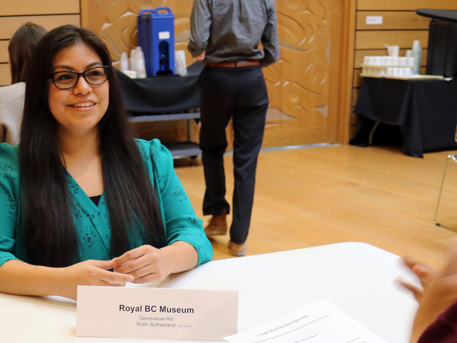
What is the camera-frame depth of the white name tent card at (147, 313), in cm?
106.7
